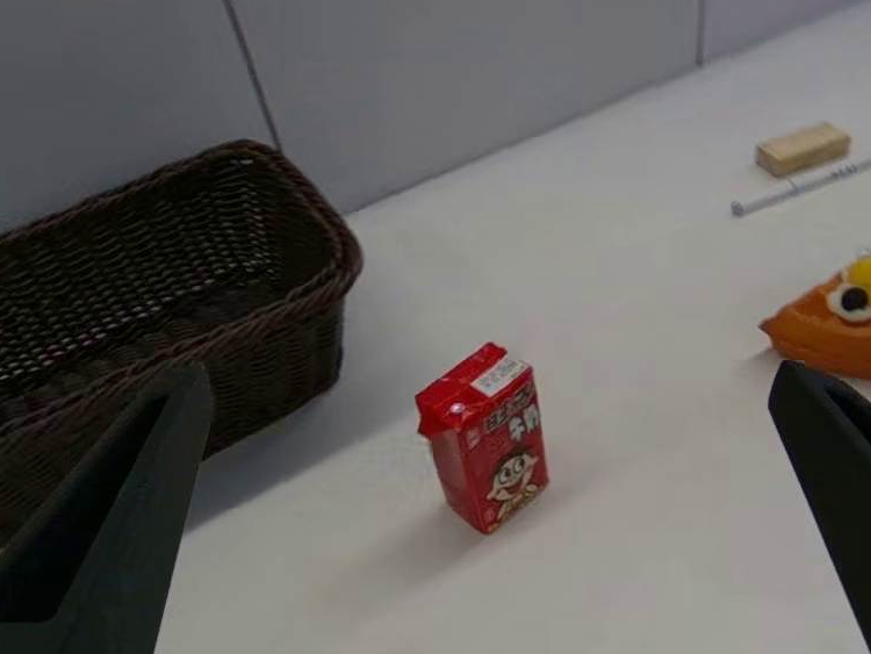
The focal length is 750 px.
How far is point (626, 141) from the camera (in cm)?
62.9
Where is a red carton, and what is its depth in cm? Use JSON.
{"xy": [486, 440], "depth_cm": 34.4}
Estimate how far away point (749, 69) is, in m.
0.682
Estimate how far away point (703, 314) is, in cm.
47.0
